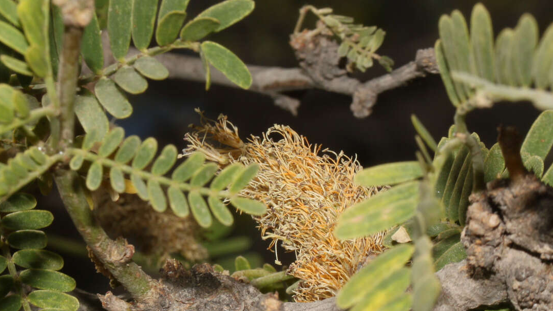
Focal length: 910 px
Q1. Identify whichever of the point at <392, 204> and the small twig seen at <306, 80> lies farther from the camera.
A1. The small twig seen at <306, 80>.

Q2. What's the as-the-crow-flies distance from the point at <322, 61> to the yellow catkin flower seen at <296, 200>?
A2. 3.4 centimeters.

Q3. Can you tell if the yellow catkin flower seen at <296, 200> is more than 4 centimeters away from the camera?
A3. Yes.

